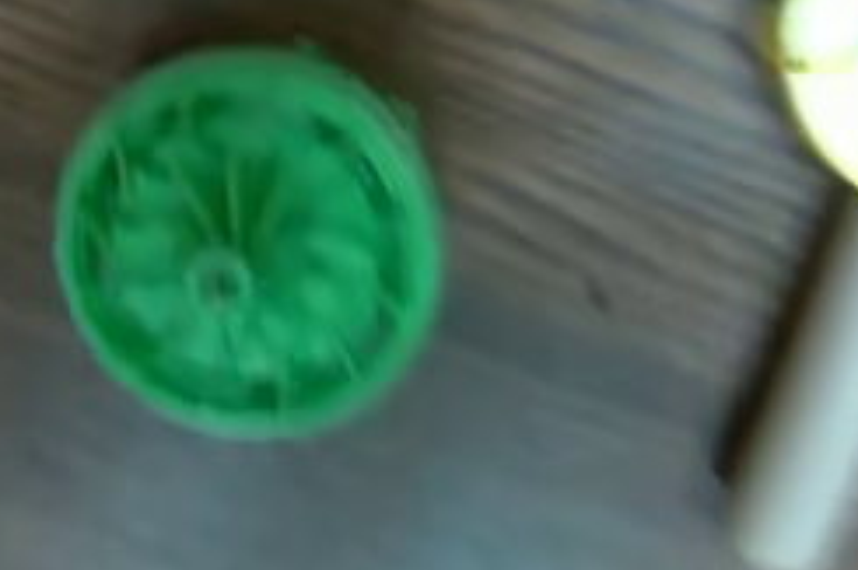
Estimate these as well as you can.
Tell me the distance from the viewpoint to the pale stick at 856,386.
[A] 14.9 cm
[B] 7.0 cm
A
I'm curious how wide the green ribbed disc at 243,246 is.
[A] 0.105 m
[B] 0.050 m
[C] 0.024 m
B
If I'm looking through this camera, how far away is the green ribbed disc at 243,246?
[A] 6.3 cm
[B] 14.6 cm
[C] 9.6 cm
B
